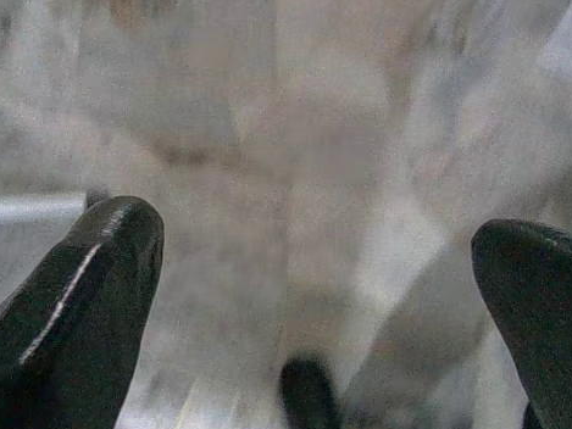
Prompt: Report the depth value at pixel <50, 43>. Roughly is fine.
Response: 785 millimetres

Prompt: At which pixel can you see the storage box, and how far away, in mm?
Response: I don't see any storage box in this image.

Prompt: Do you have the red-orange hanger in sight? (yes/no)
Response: No

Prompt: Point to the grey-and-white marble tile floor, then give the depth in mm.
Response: <261, 94>, 756 millimetres

